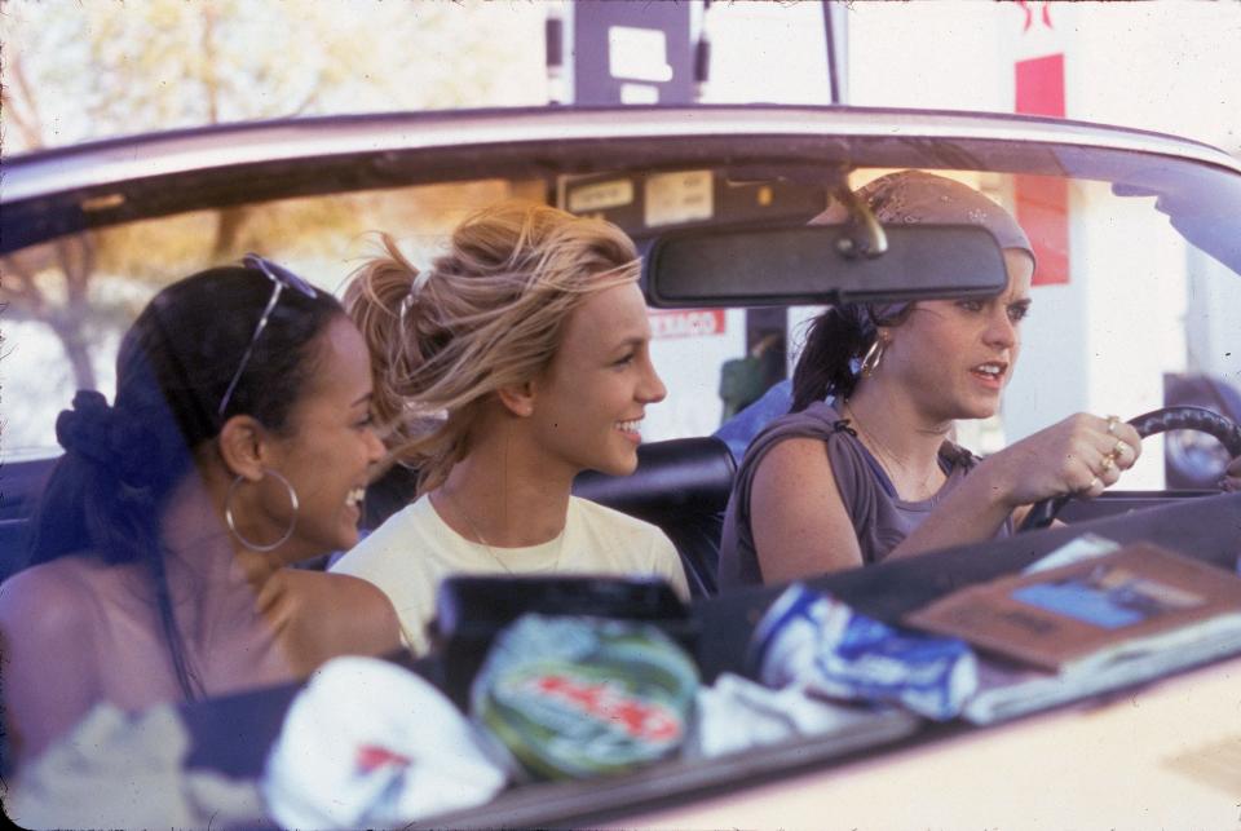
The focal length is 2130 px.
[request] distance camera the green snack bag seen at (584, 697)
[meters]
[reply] About 1.592 meters from the camera.
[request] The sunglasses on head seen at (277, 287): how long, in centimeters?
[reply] 13.1 centimeters.
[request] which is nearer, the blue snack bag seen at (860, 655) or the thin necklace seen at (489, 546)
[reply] The blue snack bag is closer to the camera.
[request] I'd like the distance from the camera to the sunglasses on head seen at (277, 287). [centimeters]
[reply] 174.5 centimeters or so.
